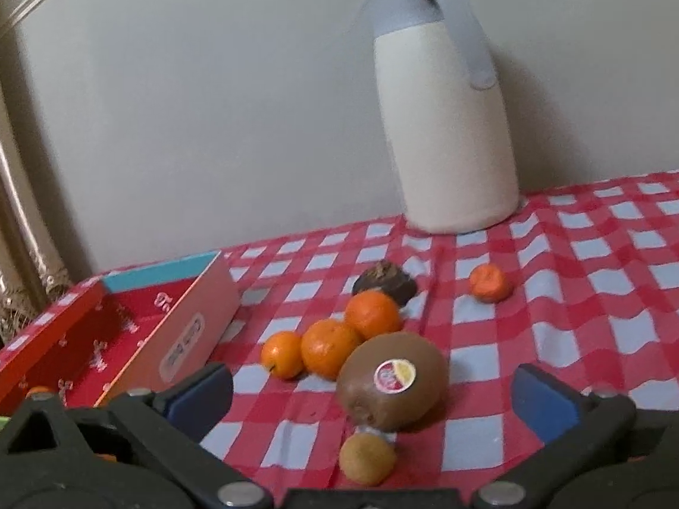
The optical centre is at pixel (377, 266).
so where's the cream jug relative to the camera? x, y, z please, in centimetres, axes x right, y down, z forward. 6.7, -12.2, 38.2
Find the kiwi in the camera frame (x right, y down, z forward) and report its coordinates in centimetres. 1.0, 5.5, 20.1
